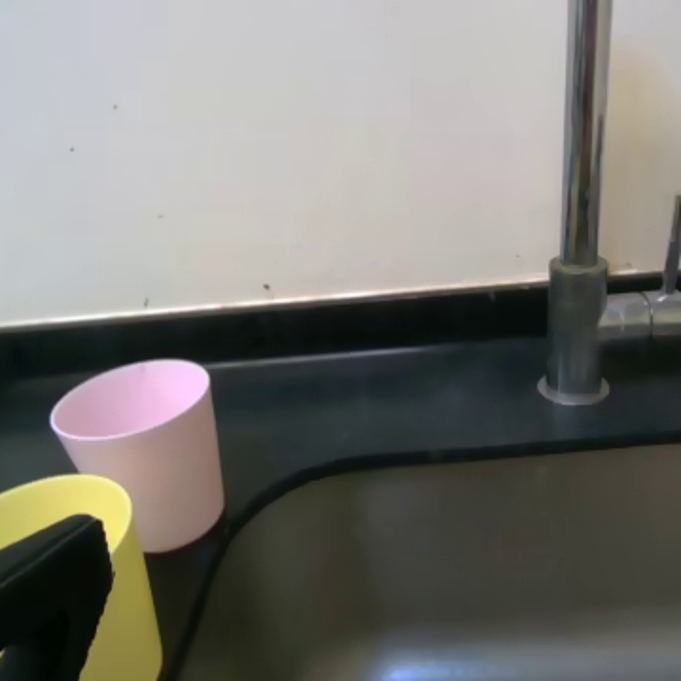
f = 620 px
> With fake shallow focus locked on the nearest part of the scene, which of the yellow cup @ (34,504) or the faucet would look softer?
The faucet
> If the yellow cup @ (34,504) were pulled directly toward the faucet, would it move to the right or left in the image?
Right
> If a horizontal line swept up the image from its bottom edge, which would it touch first, the faucet or the yellow cup @ (34,504)?
The yellow cup
> A robot computes the horizontal offset from the faucet to the yellow cup @ (34,504) in image pixels, with x increasing rightward. Is that offset negative or positive?
Negative
> Compared with the faucet, does the yellow cup @ (34,504) need the focus ring turned more toward minimum focus?
Yes
> Moving your eyes upward from the bottom of the picture, which do you hit first: the faucet or the yellow cup @ (34,504)?
The yellow cup
